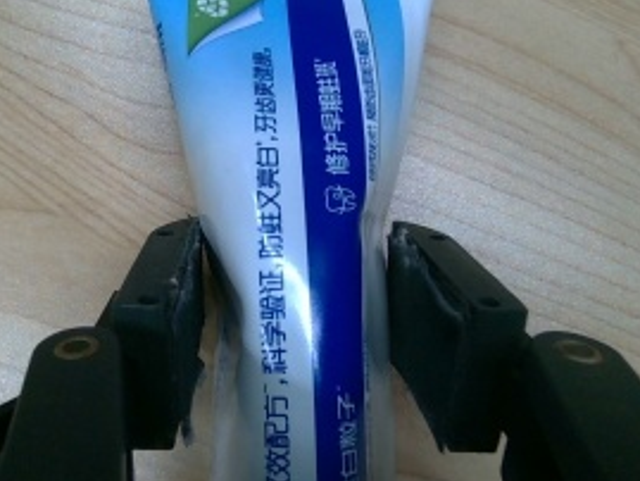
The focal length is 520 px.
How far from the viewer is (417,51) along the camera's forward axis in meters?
0.092

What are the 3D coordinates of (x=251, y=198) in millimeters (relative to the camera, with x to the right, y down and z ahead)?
(-10, -6, 72)

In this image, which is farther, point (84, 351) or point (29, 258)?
point (29, 258)

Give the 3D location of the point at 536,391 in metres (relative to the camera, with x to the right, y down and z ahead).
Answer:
(0.026, 0.018, 0.066)

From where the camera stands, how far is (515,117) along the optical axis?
126mm

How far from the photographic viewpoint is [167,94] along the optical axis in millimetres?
112

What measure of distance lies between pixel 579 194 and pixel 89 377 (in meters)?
0.112

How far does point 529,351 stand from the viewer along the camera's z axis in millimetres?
70

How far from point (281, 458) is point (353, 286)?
0.024 meters

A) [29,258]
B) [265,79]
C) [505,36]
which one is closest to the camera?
[265,79]

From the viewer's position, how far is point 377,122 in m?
0.079

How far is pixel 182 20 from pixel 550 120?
88 mm

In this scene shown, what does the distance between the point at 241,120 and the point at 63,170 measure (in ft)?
0.178

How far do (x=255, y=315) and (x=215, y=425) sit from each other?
0.108 feet

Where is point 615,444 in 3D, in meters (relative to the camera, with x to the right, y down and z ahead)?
(0.029, 0.020, 0.055)

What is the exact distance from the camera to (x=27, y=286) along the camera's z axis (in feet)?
0.334

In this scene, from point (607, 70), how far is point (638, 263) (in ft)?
0.150

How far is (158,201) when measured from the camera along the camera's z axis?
10.9cm

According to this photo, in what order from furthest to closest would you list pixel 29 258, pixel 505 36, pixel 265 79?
pixel 505 36, pixel 29 258, pixel 265 79

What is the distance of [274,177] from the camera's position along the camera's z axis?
2.85 inches

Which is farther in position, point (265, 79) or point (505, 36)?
point (505, 36)

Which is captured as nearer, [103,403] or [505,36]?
[103,403]

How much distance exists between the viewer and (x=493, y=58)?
127 millimetres
